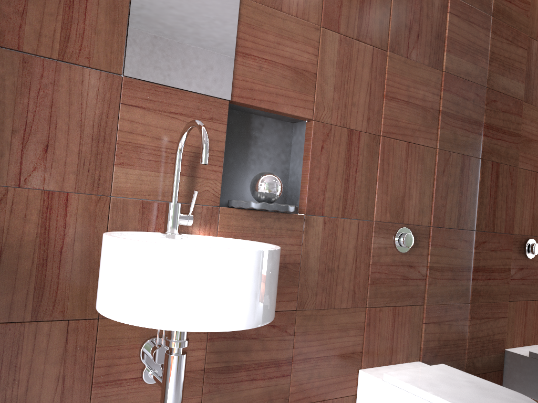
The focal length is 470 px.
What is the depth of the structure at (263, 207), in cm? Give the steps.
Opposite edges: (227, 203), (298, 209)
Physical size ~ 22.2 cm
Size in pixels = sqrt((298 - 227)**2 + (209 - 203)**2) = 71 px
Distance = focal length * physical size / size in pixels = 470 * 22.2 / 71 = 147.0 cm
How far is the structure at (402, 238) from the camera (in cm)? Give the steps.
Opposite edges: (404, 227), (404, 252)
Physical size ~ 9.9 cm
Size in pixels = 252 - 227 = 25 px
Distance = focal length * physical size / size in pixels = 470 * 9.9 / 25 = 186.1 cm
